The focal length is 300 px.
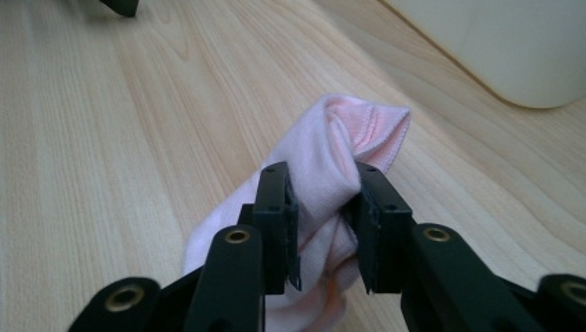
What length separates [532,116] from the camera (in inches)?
6.36

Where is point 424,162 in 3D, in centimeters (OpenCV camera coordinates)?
(6.8, -0.2, 15.3)

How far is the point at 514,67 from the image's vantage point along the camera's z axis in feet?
0.493

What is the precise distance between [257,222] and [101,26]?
9.89 inches

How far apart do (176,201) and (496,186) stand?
0.158 meters

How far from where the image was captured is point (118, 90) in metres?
0.198

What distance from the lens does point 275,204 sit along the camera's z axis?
75 millimetres

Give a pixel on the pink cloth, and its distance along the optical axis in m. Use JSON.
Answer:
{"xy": [339, 145], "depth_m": 0.095}

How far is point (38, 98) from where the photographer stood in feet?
0.657

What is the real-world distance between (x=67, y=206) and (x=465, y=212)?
7.83 inches

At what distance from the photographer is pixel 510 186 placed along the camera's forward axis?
0.143 meters

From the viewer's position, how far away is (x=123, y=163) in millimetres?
167

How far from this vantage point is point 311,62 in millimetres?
196

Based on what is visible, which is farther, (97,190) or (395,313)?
(97,190)

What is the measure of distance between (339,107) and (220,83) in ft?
0.365

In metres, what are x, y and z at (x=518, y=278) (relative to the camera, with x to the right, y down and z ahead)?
(0.093, 0.046, 0.123)

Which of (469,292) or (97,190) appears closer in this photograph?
(469,292)

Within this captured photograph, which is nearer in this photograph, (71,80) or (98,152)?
(98,152)
